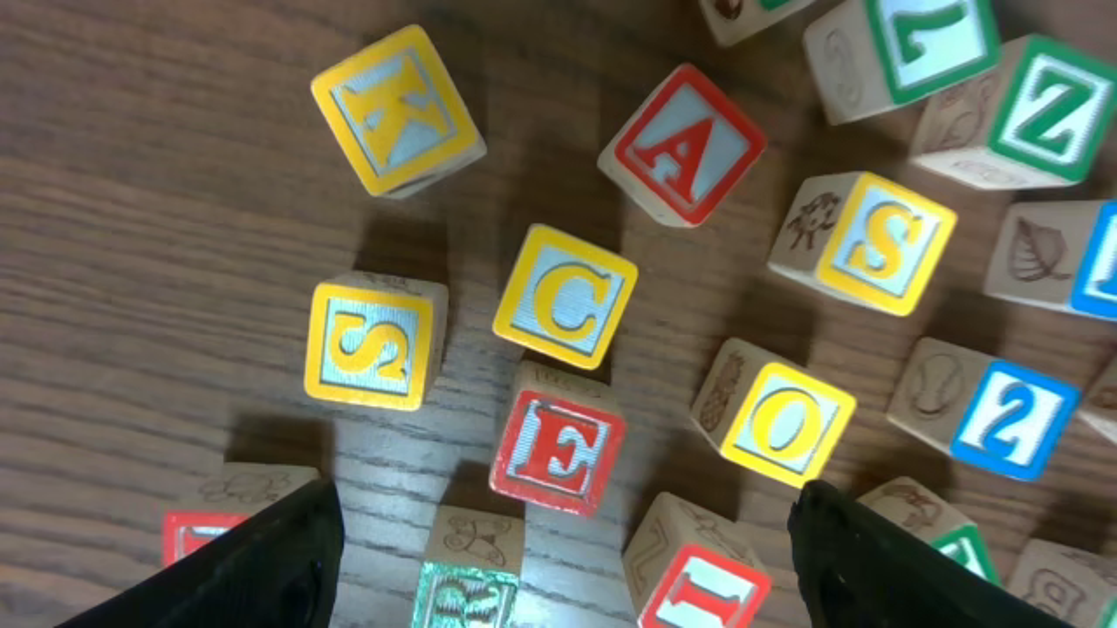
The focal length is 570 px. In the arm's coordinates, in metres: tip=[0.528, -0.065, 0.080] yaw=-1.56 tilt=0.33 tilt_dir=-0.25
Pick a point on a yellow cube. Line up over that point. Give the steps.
Yellow cube: pixel (571, 281)
Where the gripper would land: (541, 415)
Offset right in the picture ≈ 0.007 m
Offset up in the picture ≈ 0.035 m
Picture right, in the arm's axes = (cos(yaw), sin(yaw)) = (cos(-1.56), sin(-1.56)) = (0.011, -1.000)
Picture up, in the arm's axes = (-sin(yaw), cos(yaw)) = (1.000, 0.011)
Move = offset right × picture right + offset up × picture up = 0.007 × (0.011, -1.000) + 0.035 × (1.000, 0.011) = (0.035, -0.007) m
New position = tip + move = (0.528, -0.065) + (0.035, -0.007) = (0.563, -0.072) m
Distance to move = √(0.035² + (-0.007)²) = 0.036 m
Lined up before the move (within 0.02 m)? 0.036 ≥ 0.02, so no
